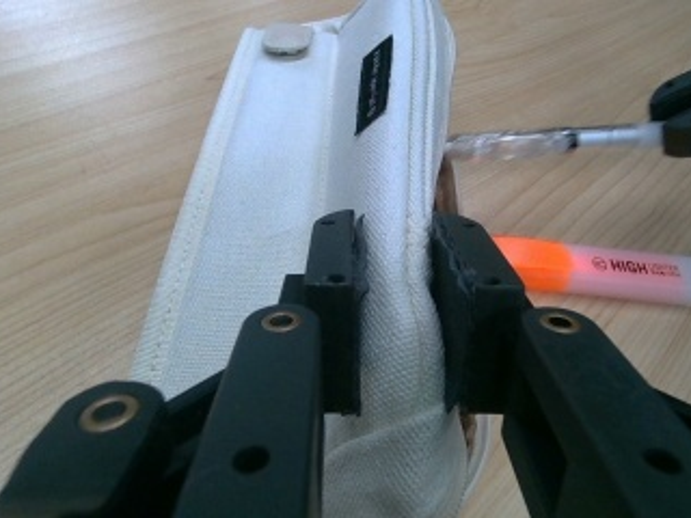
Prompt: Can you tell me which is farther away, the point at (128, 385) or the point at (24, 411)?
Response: point at (24, 411)

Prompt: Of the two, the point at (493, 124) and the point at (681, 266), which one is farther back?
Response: point at (493, 124)

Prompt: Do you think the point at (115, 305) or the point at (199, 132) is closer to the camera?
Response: point at (115, 305)

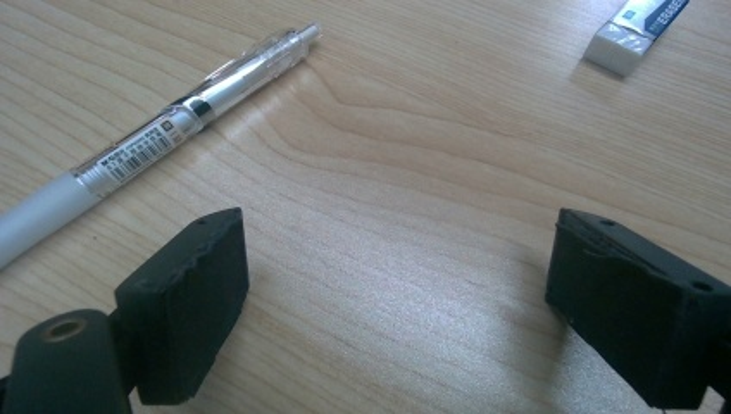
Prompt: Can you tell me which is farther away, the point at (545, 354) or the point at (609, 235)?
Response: point at (545, 354)

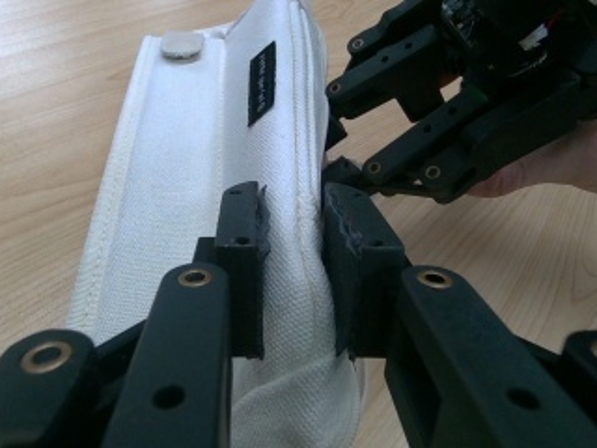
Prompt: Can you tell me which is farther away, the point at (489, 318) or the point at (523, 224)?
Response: point at (523, 224)

